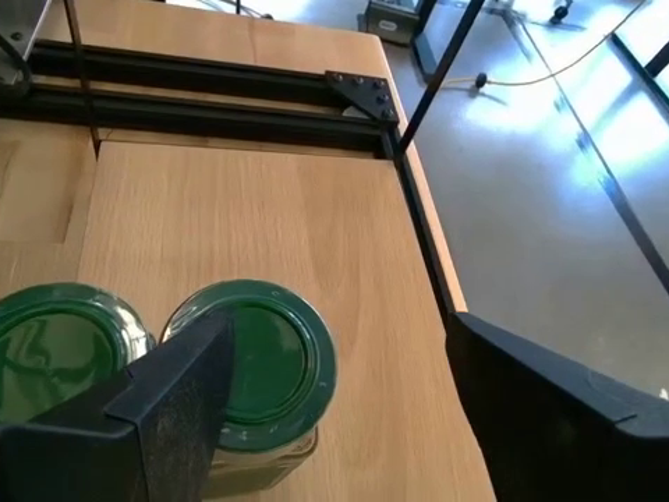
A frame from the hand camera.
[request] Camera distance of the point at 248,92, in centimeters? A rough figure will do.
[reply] 38 cm from the camera.
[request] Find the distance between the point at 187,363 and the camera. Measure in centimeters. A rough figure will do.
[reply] It's roughly 7 cm from the lens.
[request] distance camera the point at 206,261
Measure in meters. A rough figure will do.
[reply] Maybe 0.24 m.
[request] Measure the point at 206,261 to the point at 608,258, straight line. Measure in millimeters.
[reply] Around 1702 mm, point to point.
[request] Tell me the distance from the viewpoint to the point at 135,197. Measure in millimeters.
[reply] I'd estimate 250 mm.
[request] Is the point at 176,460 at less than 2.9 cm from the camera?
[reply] no
